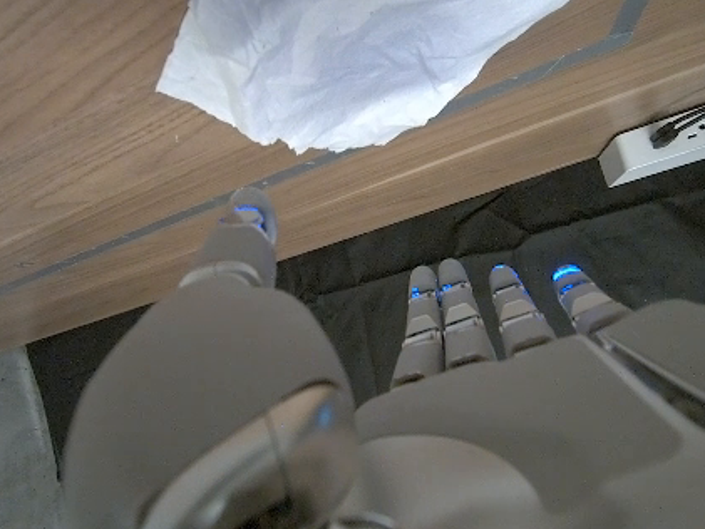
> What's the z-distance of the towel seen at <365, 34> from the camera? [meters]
About 0.214 m
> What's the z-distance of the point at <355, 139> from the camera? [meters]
About 0.318 m
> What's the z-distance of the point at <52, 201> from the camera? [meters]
About 0.319 m
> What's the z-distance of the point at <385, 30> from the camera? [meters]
About 0.217 m
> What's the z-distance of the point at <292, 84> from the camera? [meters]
About 0.230 m
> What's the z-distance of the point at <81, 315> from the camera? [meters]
About 0.707 m
